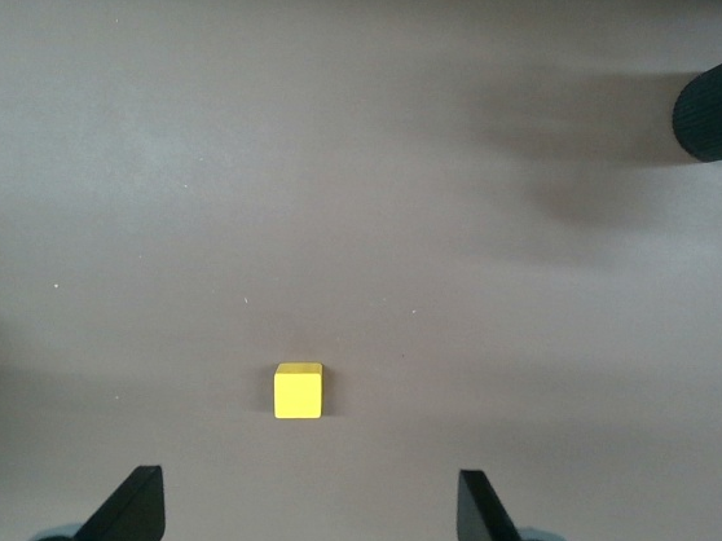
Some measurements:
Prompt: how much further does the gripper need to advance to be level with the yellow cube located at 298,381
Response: 35.8 cm

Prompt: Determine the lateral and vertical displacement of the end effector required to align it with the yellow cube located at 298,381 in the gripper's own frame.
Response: left: 3.9 cm, down: 6.8 cm

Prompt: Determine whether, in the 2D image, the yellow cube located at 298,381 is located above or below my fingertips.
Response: above

